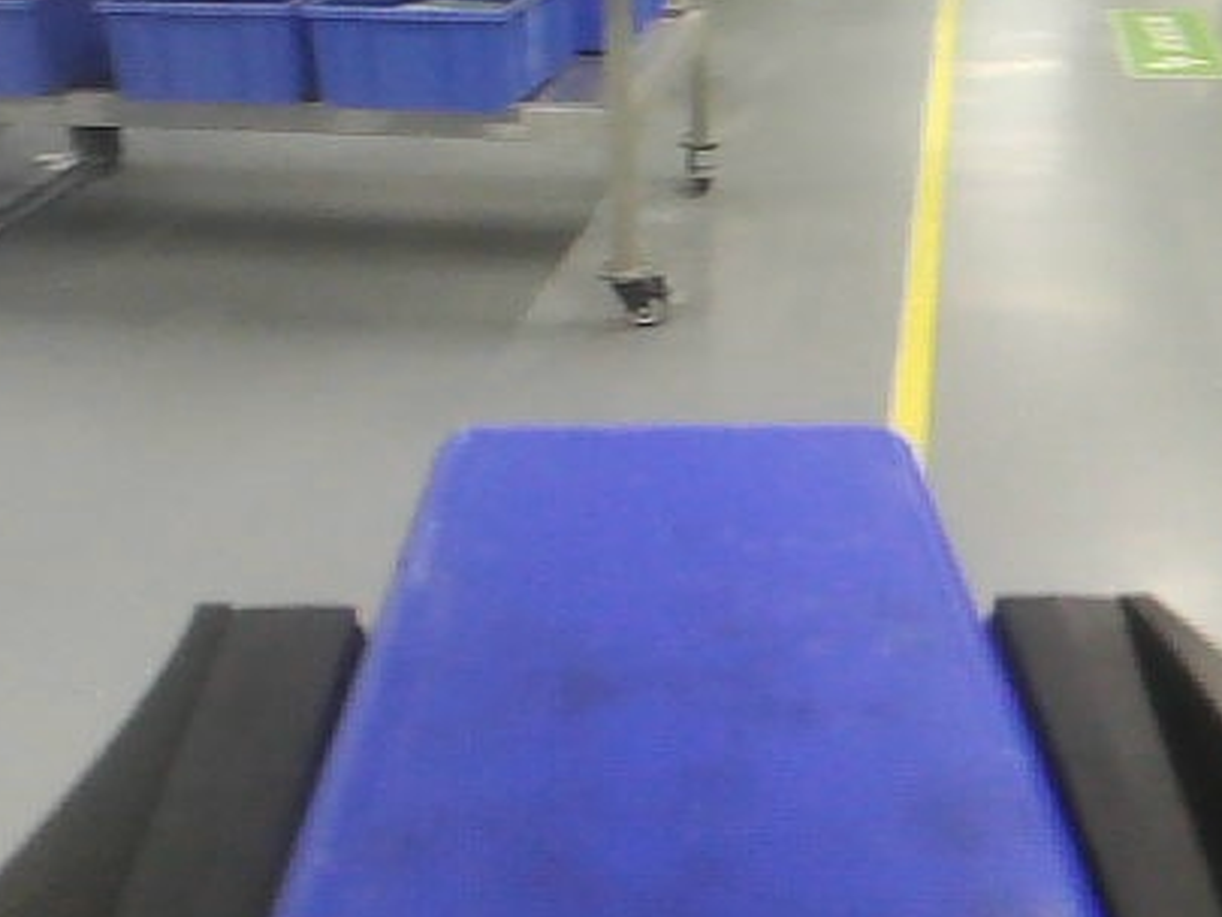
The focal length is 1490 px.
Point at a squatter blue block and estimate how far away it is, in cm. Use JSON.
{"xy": [686, 788], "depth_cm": 8.4}
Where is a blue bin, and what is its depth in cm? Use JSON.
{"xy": [429, 34], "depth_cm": 230.1}
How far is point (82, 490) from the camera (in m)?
2.069
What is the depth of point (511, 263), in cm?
274.7
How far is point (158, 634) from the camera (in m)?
1.756
